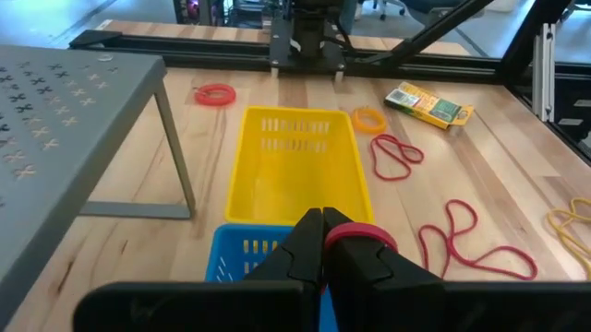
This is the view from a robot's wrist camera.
Question: Guess how far the yellow basket located at (297,166) is from the lens.
A. 66.2 cm
B. 34.6 cm
Answer: B

Question: How far back from the lens is the surface at (434,161)?
A. 139.7 cm
B. 37.0 cm
C. 71.9 cm
D. 271.7 cm
Answer: B

Question: What is the depth value of the surface at (148,132)?
A. 18.1 cm
B. 8.9 cm
C. 75.2 cm
D. 36.9 cm
Answer: D

Question: What distance is the surface at (54,77) from the camera at?
A. 10.7 cm
B. 22.9 cm
C. 7.3 cm
D. 15.7 cm
Answer: D

Question: Am I right that the surface at (498,25) is closer to the camera than the surface at (66,29), or not?
A. No
B. Yes
Answer: A

Question: Depth estimate for the surface at (571,36), please.
A. 201.3 cm
B. 302.5 cm
Answer: B

